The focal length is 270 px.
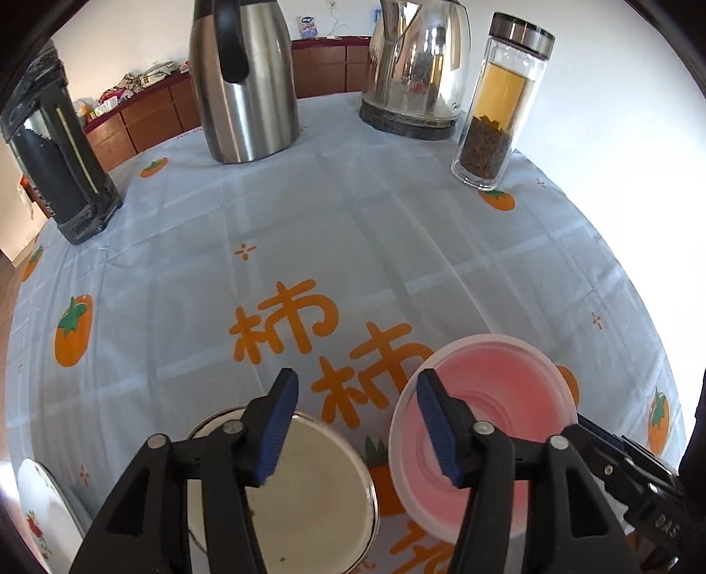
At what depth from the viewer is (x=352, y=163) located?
28.8cm

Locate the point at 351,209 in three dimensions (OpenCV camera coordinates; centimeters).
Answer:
(-0.4, -9.1, 24.9)

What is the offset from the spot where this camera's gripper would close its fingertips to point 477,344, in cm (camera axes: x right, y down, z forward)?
(6.7, -1.3, 0.6)

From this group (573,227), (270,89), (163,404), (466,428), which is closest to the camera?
(466,428)

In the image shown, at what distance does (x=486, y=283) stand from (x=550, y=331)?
7.7 centimetres

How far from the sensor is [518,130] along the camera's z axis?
0.211 m

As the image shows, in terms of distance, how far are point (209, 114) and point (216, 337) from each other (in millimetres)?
267

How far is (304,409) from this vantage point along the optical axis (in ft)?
0.539

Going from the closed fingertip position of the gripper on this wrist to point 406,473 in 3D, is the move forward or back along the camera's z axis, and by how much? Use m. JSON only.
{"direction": "back", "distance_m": 0.023}

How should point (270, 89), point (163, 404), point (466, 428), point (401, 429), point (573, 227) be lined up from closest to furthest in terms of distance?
1. point (466, 428)
2. point (401, 429)
3. point (163, 404)
4. point (270, 89)
5. point (573, 227)

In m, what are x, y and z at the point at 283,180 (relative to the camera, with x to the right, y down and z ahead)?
(-0.079, -0.136, 0.269)

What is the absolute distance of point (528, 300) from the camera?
0.211 meters

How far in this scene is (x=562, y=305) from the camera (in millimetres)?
211

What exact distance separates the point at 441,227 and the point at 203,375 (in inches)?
9.54

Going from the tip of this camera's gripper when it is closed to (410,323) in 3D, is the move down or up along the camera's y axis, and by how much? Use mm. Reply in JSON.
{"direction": "up", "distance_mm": 21}

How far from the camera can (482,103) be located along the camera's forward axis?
20.3cm

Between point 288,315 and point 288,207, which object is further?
point 288,207

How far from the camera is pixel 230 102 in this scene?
217mm

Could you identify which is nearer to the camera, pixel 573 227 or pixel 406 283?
pixel 406 283

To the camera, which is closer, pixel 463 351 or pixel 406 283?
pixel 463 351

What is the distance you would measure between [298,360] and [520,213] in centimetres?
29.1

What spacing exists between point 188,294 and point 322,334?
123 millimetres

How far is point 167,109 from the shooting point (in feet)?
3.693

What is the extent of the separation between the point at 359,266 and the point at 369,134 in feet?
0.776

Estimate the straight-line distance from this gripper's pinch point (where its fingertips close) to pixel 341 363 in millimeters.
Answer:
50

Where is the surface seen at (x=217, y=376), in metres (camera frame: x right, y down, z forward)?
(-0.098, 0.051, 0.170)

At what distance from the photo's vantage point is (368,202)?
0.255 meters
